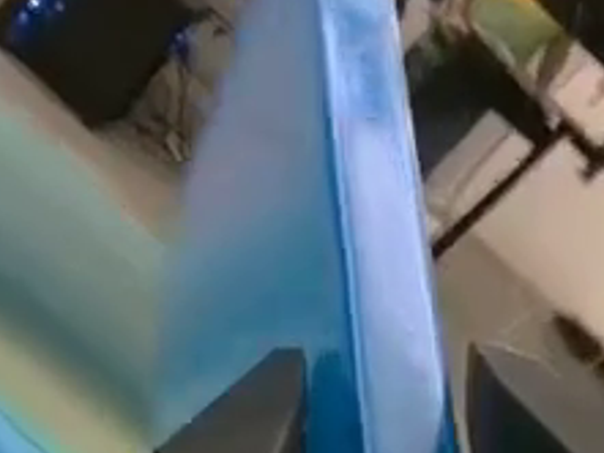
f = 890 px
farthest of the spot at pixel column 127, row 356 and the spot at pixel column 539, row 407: The spot at pixel column 127, row 356
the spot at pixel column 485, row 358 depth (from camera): 10.0 centimetres
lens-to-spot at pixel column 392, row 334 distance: 9.9 centimetres
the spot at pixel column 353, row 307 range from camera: 10.0 centimetres
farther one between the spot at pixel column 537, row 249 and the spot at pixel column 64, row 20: The spot at pixel column 537, row 249
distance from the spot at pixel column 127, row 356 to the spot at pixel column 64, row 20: 267.9 centimetres
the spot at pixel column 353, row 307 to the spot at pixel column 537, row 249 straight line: 468.9 centimetres
